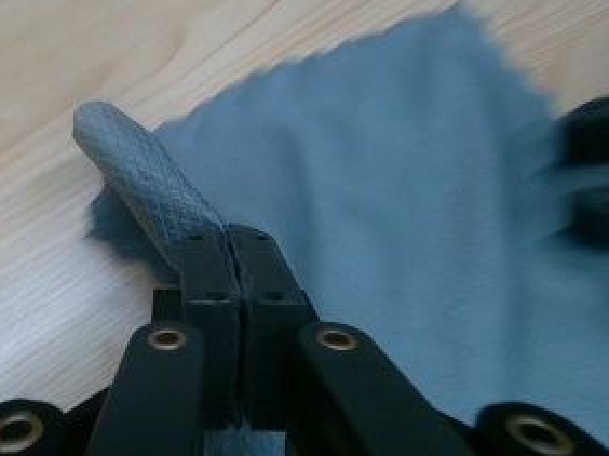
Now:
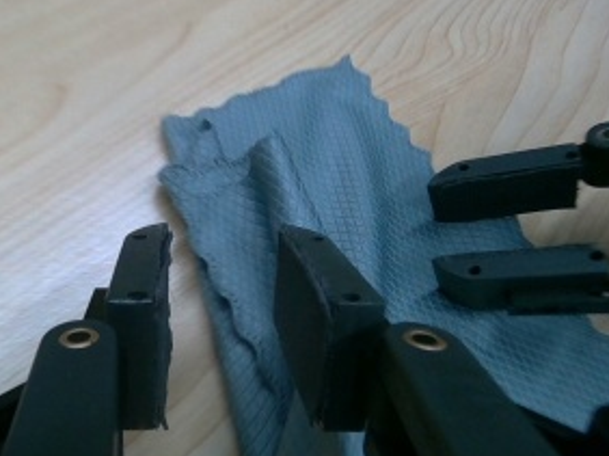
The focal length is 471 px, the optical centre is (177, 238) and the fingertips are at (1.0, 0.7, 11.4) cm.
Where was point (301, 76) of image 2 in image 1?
[409, 23]
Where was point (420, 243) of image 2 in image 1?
[546, 182]
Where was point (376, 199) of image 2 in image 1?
[497, 142]
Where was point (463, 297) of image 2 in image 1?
[601, 232]
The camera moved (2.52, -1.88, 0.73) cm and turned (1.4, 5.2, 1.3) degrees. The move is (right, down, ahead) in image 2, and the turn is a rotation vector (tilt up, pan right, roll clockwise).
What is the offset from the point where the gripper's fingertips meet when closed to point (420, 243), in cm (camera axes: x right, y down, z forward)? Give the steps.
In image 1: (546, 182)
Lens distortion: small
Corrected for the turn = (546, 182) rotated by (-1.4, -5.2, -1.3) degrees = (479, 189)
Disparity in x = 479 - 420 = 59 px
Pixels from centre = 479 - 177 = 302 px
Depth = (focal length * move right - pixels from centre * move ahead) / disparity = (471 * 2.52 - 302 * 0.73) / 59 = (1186.92 - 220.46) / 59 = 966.46 / 59 = 16.4 cm
Right of the camera = (x - centre x) * depth / focal length = (420 - 177) * 16.4 / 471 = 8.5 cm
Down from the camera = (y - centre y) * depth / focal length = (243 - 238) * 16.4 / 471 = 0.2 cm
Offset = (right, down, depth) - fingertips = (8.5, 0.2, 16.4) - (1.0, 0.7, 11.4) = (7.5, -0.5, 5.0) cm
Is that point where the fingertips would close? no
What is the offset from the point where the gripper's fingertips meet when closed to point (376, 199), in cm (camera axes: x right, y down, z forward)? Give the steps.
In image 1: (497, 142)
Lens distortion: small
Corrected for the turn = (497, 142) rotated by (-1.4, -5.2, -1.3) degrees = (435, 152)
Disparity in x = 435 - 376 = 59 px
Pixels from centre = 435 - 177 = 258 px
Depth = (focal length * move right - pixels from centre * move ahead) / disparity = (471 * 2.52 - 258 * 0.73) / 59 = (1186.92 - 188.34) / 59 = 998.58 / 59 = 16.9 cm
Right of the camera = (x - centre x) * depth / focal length = (376 - 177) * 16.9 / 471 = 7.1 cm
Down from the camera = (y - centre y) * depth / focal length = (199 - 238) * 16.9 / 471 = -1.4 cm
Offset = (right, down, depth) - fingertips = (7.1, -1.4, 16.9) - (1.0, 0.7, 11.4) = (6.1, -2.1, 5.5) cm
Is that point where the fingertips would close? no
